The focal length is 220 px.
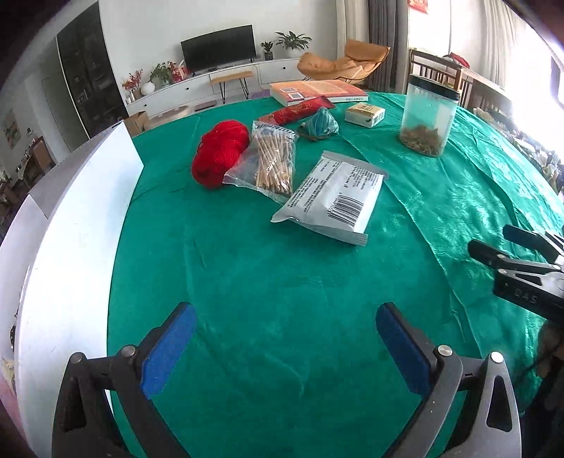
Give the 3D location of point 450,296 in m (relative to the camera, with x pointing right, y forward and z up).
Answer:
(0.138, 0.140, -0.046)

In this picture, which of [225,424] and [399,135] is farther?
[399,135]

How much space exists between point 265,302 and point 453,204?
23.7 centimetres

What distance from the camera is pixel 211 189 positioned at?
0.24m

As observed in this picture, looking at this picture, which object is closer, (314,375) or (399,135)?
(314,375)

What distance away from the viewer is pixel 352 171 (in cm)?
21.5

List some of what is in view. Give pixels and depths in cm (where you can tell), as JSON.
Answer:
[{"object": "orange book", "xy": [317, 92]}, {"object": "white sealed pack", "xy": [335, 197], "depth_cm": 18.9}, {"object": "green tablecloth", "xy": [282, 282], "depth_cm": 16.5}, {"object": "teal soft pouch", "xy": [321, 123], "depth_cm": 27.4}, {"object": "small carton", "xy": [365, 113], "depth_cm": 30.5}, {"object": "red packet", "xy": [300, 109], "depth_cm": 31.2}]

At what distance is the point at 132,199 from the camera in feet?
0.83

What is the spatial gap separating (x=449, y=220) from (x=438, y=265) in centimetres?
6.7

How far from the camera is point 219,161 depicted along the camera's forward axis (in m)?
0.21

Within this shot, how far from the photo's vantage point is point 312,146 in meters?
0.28

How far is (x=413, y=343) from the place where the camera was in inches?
2.72

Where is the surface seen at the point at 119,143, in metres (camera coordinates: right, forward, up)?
(-0.244, 0.225, 0.145)

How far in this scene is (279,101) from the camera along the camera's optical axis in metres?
0.42

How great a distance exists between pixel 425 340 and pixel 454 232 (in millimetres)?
169

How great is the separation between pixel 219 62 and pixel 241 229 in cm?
279.9

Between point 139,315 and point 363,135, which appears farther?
point 363,135

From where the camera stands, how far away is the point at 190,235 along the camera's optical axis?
0.660 ft
